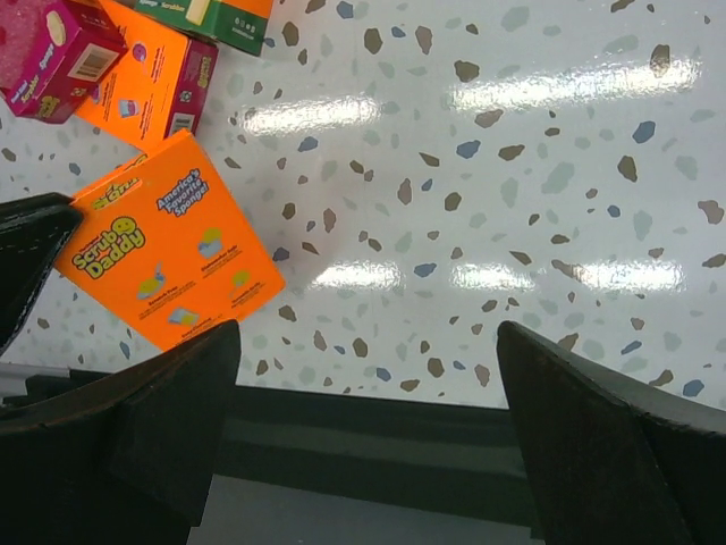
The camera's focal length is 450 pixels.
Operator: To keep the held pack seen at (171, 256) in view, which half of the photo should you cover, the right or left?
Robot: Right
Operator: Trimming a strip off just one side edge, which side, left or right, would you crop to cut out the magenta pack seen at (57, 51) but keep the held pack seen at (171, 256)?
Robot: Left
Operator: Sweeping your eyes across from the left edge, would the magenta pack seen at (57, 51) be seen before or after the midpoint?
Robot: Before
